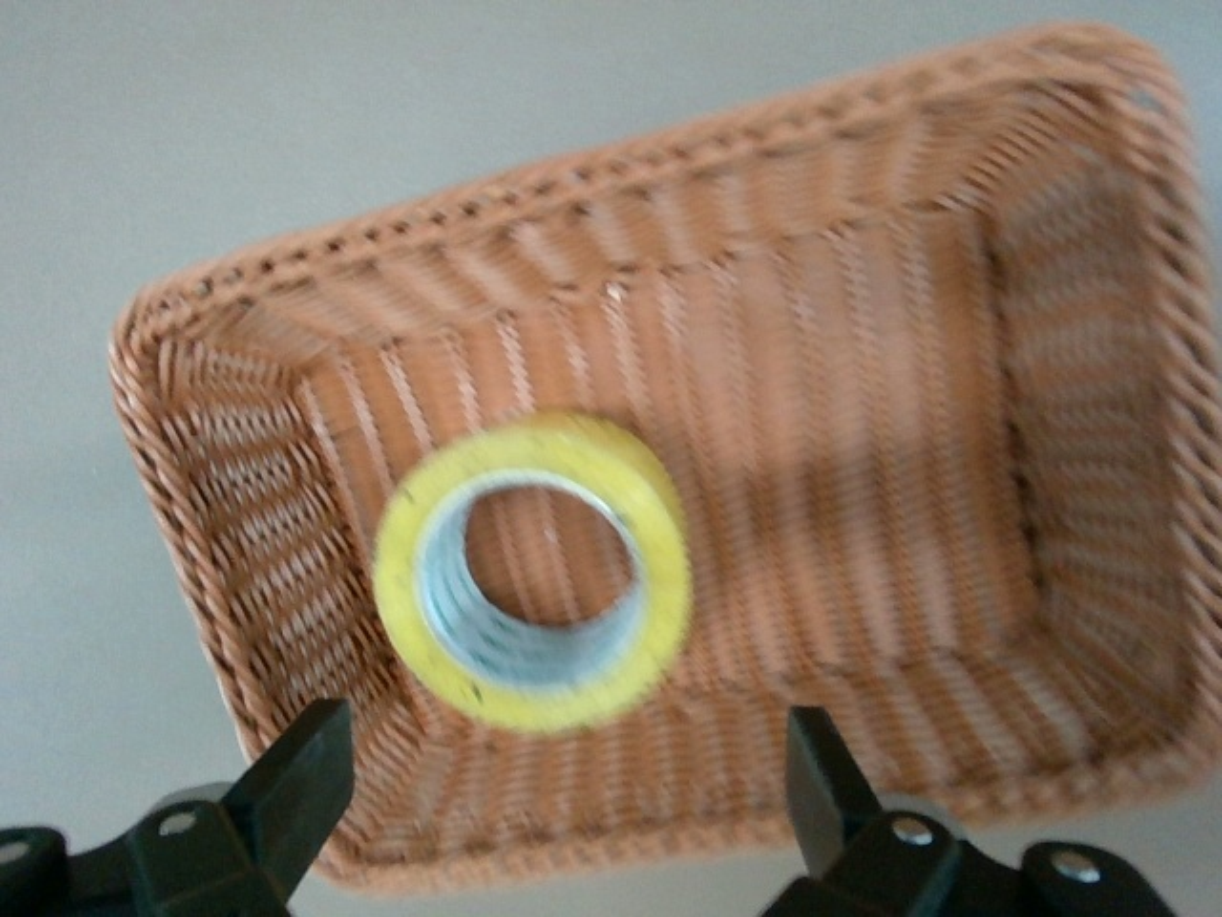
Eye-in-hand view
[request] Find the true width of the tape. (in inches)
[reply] about 4.4 inches
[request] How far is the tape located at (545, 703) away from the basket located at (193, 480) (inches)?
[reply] about 6.0 inches
